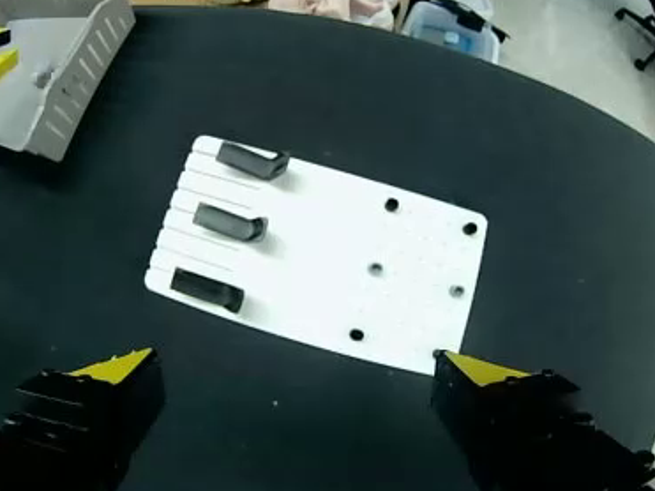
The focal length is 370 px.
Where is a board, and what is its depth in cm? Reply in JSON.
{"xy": [415, 288], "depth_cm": 32.1}
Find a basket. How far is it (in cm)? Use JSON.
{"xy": [45, 41], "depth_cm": 42.0}
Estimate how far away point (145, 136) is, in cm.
37.3
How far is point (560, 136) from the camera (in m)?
0.360
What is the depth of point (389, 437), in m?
0.299
